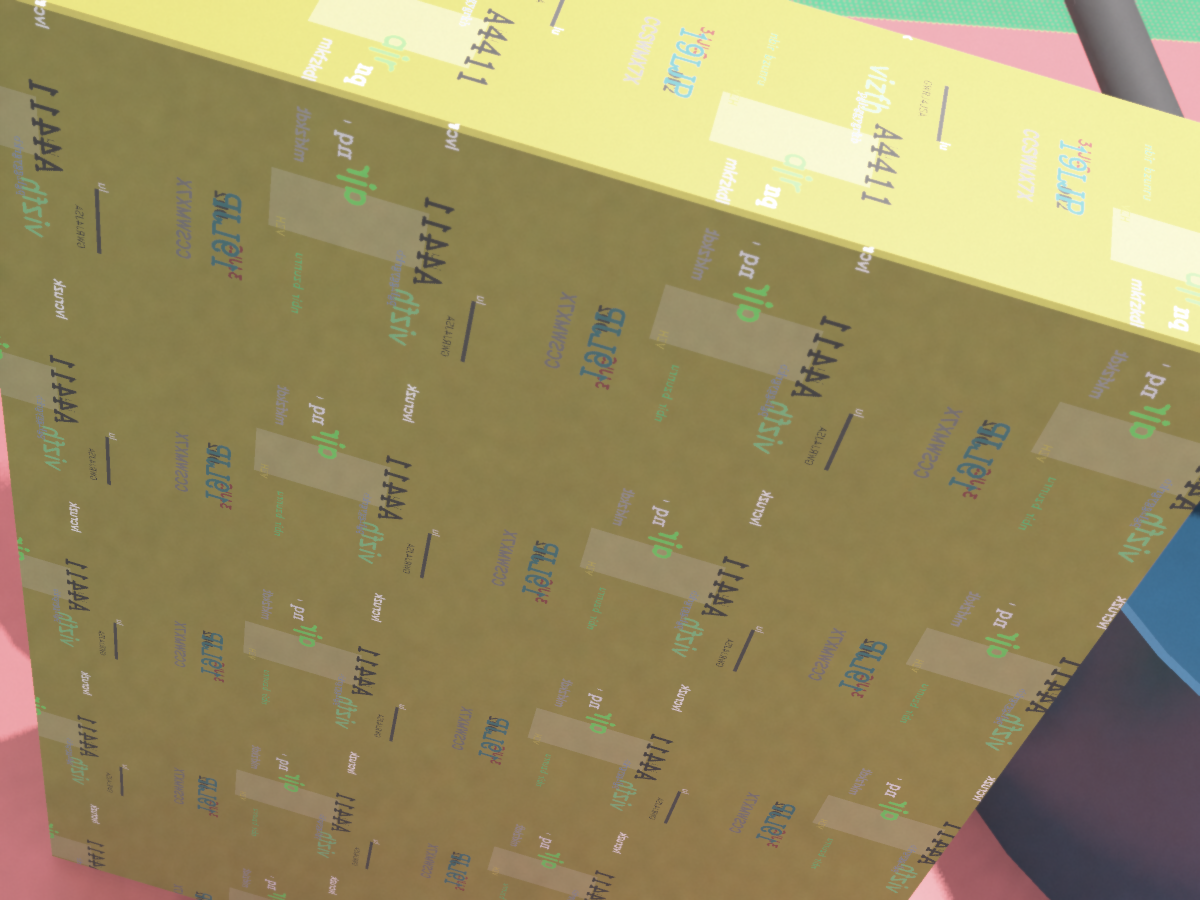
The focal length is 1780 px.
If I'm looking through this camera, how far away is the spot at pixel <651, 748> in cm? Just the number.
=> 38.1
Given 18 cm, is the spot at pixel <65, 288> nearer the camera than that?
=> no
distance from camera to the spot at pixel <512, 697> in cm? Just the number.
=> 37.8
